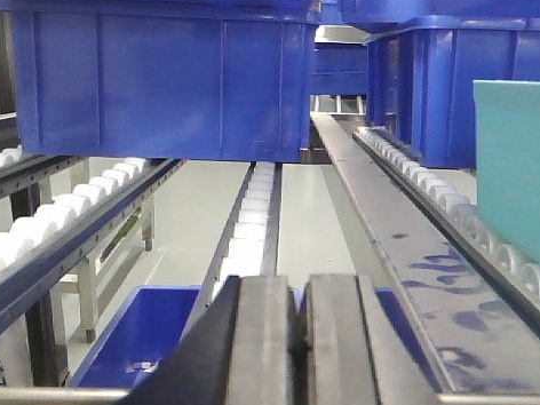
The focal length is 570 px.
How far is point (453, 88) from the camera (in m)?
0.63
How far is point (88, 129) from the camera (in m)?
0.64
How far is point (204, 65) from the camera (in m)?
0.62
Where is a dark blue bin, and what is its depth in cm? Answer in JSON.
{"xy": [121, 78], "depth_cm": 62.4}
